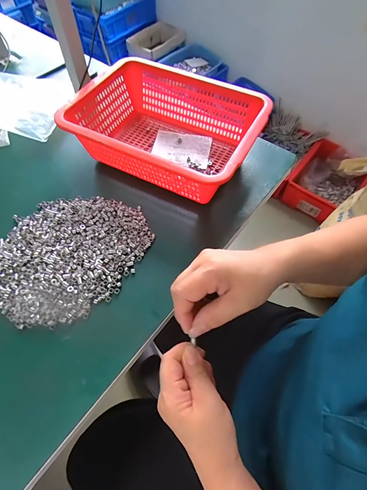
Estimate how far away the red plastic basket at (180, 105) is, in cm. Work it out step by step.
Endpoints: (81, 88), (246, 156)
True span ≈ 31.2 cm
Apparent span = √((246 − 81)² + (156 − 88)²) = 178 px
Focal length ≈ 280 px
Depth = focal length × true span ÷ apparent span = 280 × 31.2 ÷ 178 = 49.1 cm
